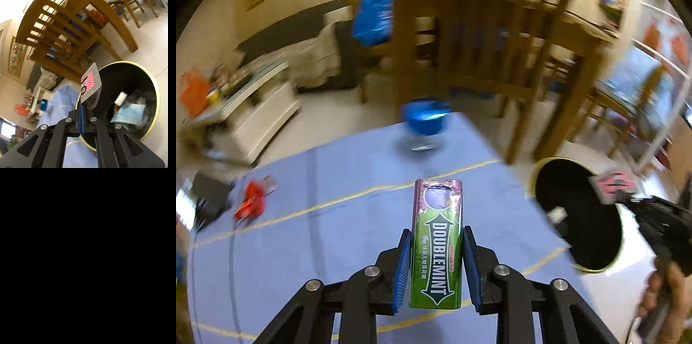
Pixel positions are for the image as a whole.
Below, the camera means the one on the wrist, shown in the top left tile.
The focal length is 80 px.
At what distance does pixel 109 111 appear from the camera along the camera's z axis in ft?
1.090

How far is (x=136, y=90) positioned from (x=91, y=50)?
1.240 meters

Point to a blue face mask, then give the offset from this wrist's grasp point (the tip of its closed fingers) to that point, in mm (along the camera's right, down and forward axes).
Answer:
(129, 113), offset (167, 69, 103)

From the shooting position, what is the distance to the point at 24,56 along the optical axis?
2.017 meters

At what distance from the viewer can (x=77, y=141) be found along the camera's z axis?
170 mm

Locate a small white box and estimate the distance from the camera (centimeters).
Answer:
[120,98], 26.3 centimeters

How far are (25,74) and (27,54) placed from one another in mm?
972

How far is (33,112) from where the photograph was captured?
1.149m

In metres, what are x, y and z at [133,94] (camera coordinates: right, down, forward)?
(0.180, 0.038, 0.251)

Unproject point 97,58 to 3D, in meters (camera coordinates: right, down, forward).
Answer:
(0.197, -0.361, 1.099)

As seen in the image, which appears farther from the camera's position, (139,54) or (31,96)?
(31,96)

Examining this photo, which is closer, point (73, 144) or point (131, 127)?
point (73, 144)

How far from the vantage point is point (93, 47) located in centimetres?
133.2

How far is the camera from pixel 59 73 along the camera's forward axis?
82.1 cm

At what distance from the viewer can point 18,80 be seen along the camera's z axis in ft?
9.134

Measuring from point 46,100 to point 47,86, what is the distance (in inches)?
65.94

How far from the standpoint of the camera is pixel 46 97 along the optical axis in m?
1.498

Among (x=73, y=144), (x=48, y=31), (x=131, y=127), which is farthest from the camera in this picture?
(x=48, y=31)

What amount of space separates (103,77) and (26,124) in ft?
11.910
